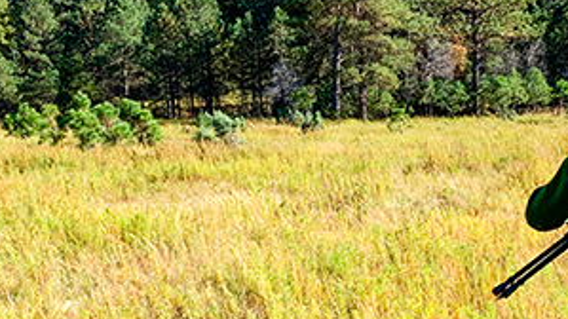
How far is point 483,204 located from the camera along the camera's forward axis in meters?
7.47

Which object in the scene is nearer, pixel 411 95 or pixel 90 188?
pixel 90 188

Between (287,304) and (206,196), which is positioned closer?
(287,304)

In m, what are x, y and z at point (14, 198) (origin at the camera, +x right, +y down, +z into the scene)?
(-3.01, 0.43, 7.55)

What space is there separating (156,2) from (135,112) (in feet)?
150

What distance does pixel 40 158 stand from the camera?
1102 centimetres

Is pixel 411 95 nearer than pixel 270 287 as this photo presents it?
No

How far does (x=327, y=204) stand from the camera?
767cm

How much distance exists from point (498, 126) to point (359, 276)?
22.4 m

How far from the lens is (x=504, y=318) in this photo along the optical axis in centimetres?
401

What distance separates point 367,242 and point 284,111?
3331cm

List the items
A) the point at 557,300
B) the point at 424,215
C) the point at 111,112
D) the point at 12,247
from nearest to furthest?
the point at 557,300
the point at 12,247
the point at 424,215
the point at 111,112

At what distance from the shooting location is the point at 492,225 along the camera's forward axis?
243 inches

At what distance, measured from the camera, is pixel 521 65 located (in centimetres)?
4303

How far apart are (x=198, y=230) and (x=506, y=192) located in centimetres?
418

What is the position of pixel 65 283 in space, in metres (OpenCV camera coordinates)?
(-1.62, 0.93, 5.01)

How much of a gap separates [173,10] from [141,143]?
1496 inches

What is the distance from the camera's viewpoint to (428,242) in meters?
5.56

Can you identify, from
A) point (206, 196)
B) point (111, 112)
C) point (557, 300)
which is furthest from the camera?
point (111, 112)

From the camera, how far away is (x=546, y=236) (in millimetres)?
6044

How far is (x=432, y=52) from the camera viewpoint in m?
42.4

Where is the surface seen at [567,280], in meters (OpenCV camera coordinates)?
(2.19, 0.93, 4.68)

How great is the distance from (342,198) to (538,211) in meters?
5.83
